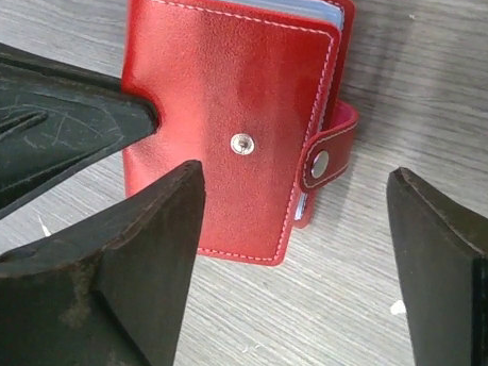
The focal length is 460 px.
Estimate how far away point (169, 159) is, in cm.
17.3
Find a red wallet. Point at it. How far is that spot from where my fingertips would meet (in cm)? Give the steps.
Where the fingertips would meet: pixel (295, 173), depth ~ 14.9 cm
Red wallet: pixel (237, 45), depth ~ 14.9 cm
Ahead = object depth - fingertip depth = 14.9 - 14.9 = 0.0 cm
Right of the fingertips ~ -1.9 cm
Down from the fingertips ~ -4.2 cm
Straight-line distance = sqrt(ahead**2 + right**2 + down**2) = sqrt(0.0**2 + (-1.9)**2 + (-4.2)**2) = 4.6 cm
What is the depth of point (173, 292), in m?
0.114
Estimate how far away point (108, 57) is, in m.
0.261
